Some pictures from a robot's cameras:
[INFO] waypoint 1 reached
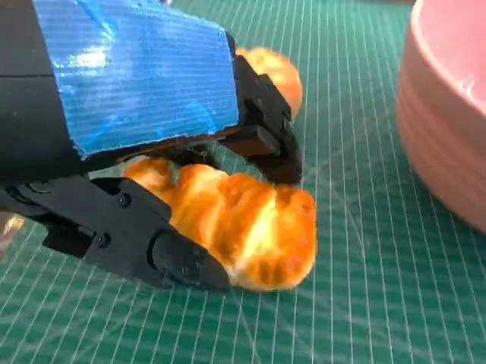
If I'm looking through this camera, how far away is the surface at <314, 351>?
144 mm.
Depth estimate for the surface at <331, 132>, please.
227 mm.
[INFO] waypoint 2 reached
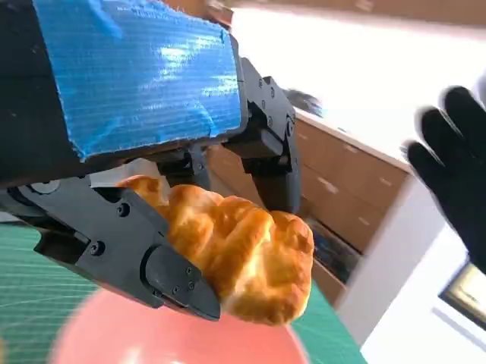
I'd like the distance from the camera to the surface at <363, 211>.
1650 mm.
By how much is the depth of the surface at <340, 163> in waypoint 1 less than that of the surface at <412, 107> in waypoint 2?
1598 mm.
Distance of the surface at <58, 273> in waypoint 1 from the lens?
167 mm.
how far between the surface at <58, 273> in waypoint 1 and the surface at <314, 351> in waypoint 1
144 mm.
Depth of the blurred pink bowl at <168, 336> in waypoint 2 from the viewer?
283 mm.
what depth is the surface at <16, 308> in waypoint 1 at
157 mm.
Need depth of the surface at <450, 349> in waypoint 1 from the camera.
144 mm.
